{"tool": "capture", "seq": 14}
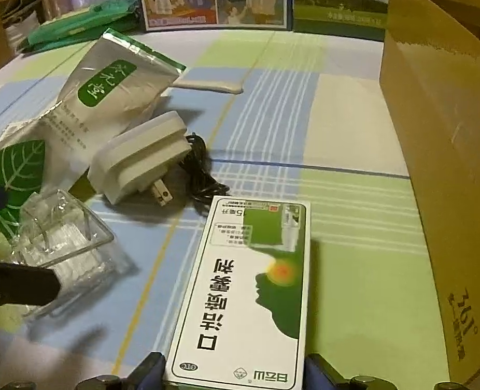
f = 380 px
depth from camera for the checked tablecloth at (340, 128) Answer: 12.7 inches
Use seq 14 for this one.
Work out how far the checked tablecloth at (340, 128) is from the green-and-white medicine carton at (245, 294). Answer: 8.6 inches
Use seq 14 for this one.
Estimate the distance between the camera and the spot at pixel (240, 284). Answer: 5.9 inches
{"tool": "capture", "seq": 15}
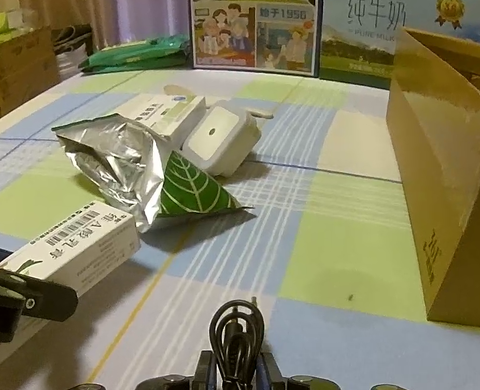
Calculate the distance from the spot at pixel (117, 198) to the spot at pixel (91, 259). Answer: 3.9 inches
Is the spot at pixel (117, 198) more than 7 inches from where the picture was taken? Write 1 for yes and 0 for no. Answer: 1
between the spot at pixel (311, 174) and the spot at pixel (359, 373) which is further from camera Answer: The spot at pixel (311, 174)
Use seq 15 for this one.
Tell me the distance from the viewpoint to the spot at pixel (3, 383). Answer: 6.3 inches
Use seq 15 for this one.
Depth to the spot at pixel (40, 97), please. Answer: 23.7 inches
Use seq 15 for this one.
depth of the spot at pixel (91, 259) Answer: 7.8 inches
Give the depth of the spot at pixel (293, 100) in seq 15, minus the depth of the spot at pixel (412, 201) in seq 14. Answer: 10.6 inches
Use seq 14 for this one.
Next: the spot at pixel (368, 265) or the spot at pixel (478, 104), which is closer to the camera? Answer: The spot at pixel (478, 104)
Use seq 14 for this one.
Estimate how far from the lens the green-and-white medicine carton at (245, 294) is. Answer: 5.7 inches
